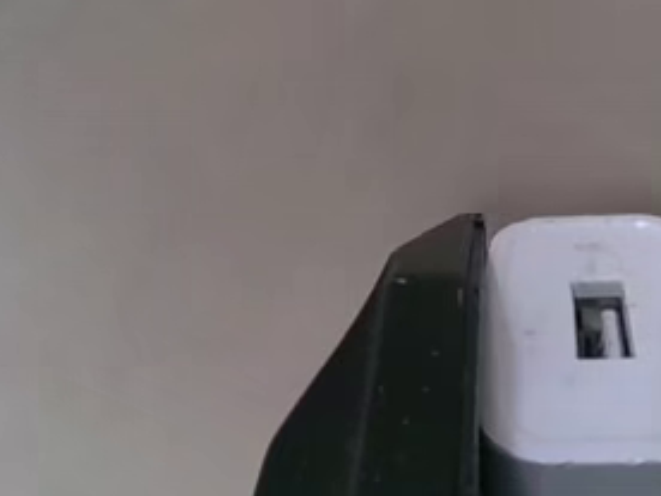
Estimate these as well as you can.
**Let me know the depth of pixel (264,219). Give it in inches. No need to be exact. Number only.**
4

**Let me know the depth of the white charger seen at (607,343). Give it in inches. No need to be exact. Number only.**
3

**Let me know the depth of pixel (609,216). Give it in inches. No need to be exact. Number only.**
4

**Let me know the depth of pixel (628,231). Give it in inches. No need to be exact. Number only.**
4

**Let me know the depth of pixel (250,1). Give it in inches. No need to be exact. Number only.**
4

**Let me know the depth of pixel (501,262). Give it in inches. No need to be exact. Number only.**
4

